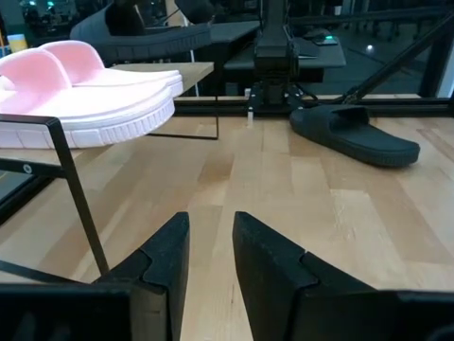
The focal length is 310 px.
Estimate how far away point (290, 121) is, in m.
0.630
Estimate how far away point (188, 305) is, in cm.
28.0
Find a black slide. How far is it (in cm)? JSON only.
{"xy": [331, 124], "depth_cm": 53.9}
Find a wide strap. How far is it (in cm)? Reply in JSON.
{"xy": [75, 53], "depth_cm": 35.7}
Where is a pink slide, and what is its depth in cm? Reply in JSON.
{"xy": [109, 115], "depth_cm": 22.2}
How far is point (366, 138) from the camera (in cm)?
49.6
